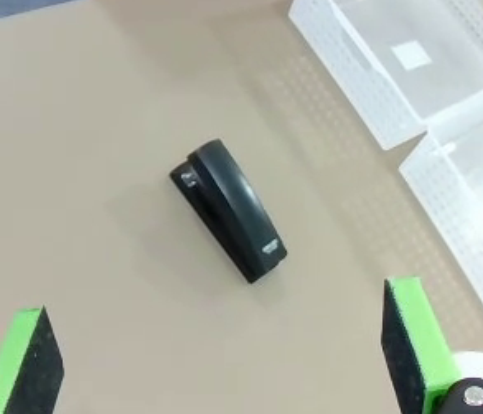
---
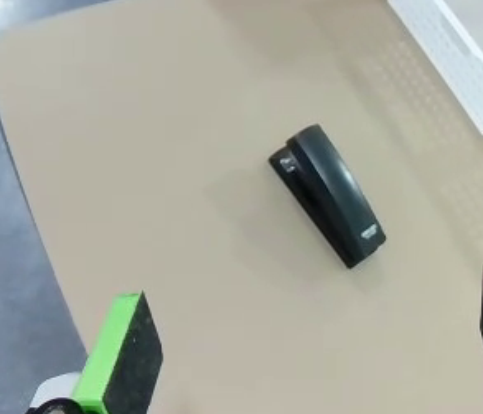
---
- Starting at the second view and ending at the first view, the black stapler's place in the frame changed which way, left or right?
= left
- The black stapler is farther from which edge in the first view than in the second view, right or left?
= right
